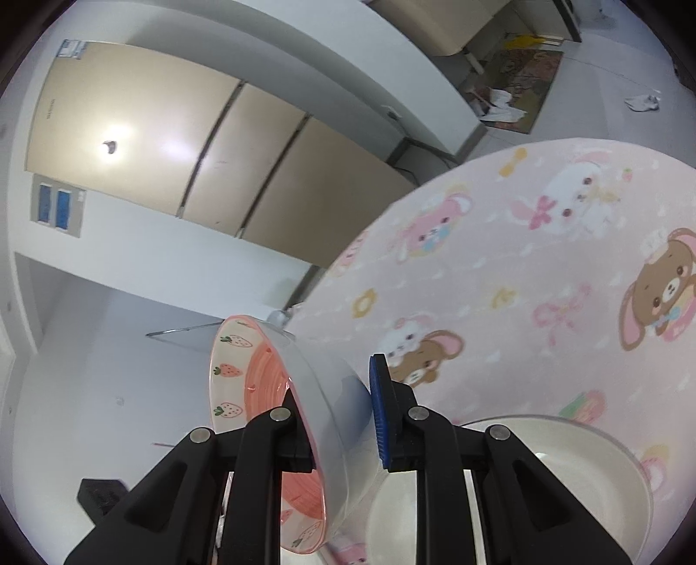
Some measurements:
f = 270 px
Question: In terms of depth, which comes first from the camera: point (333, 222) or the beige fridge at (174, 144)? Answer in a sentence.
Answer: The nearer one is the beige fridge at (174, 144).

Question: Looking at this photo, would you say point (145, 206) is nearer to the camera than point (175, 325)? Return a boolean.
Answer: true

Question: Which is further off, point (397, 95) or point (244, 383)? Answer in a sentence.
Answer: Point (397, 95) lies farther out.

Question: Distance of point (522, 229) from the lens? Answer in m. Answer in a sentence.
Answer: It's 0.159 metres away.

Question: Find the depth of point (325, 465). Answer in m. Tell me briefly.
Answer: Approximately 0.064 metres.

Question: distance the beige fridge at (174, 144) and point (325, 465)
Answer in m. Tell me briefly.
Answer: roughly 0.908 metres

